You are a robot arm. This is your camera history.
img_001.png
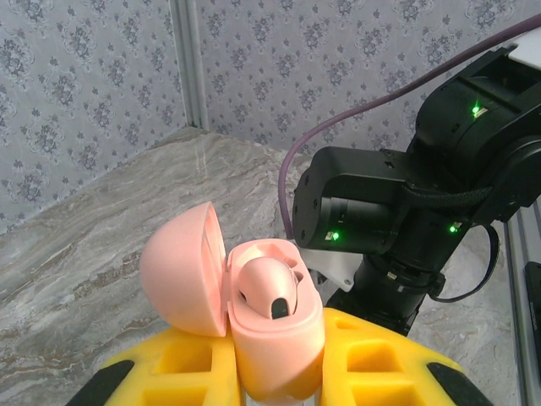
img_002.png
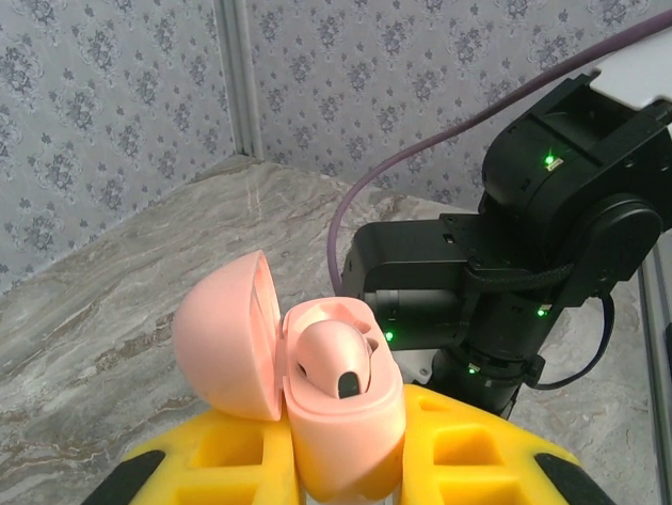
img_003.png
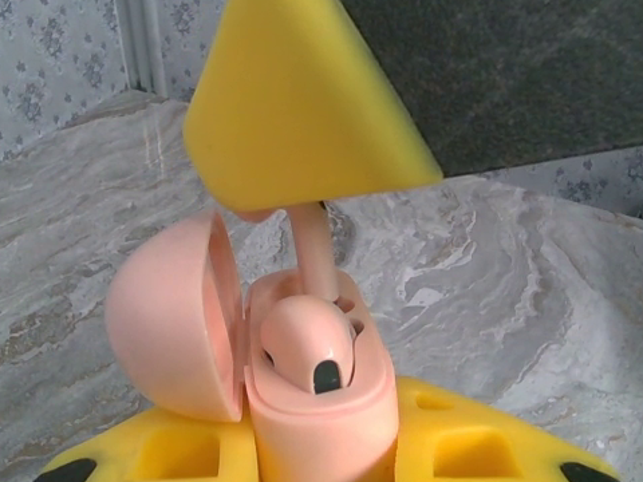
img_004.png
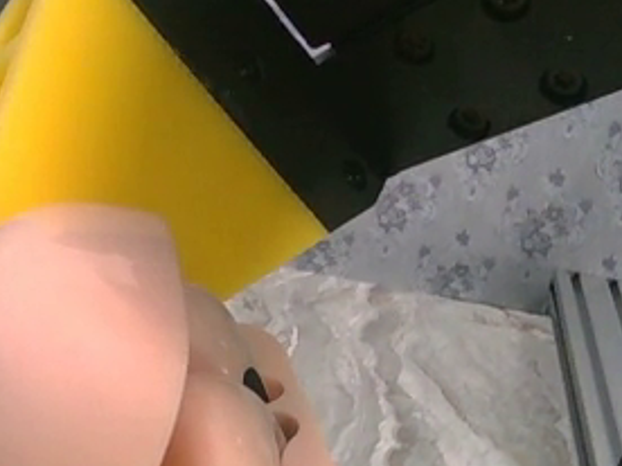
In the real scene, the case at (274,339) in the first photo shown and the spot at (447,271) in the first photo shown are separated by 18.9 inches, point to point.
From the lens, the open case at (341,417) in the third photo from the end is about 2.4 inches away.
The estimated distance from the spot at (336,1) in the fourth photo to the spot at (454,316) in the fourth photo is 21.5 inches.
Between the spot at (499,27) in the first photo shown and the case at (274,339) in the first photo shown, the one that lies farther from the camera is the spot at (499,27) in the first photo shown.
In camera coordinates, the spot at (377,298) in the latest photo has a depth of 26.3 inches.
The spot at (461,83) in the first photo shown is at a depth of 8.6 inches.
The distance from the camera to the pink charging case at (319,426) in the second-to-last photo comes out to 2.5 inches.
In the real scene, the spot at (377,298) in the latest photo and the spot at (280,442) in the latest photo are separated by 23.4 inches, point to point.
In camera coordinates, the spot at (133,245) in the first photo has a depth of 19.6 inches.
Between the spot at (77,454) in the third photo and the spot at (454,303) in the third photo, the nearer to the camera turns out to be the spot at (77,454) in the third photo.
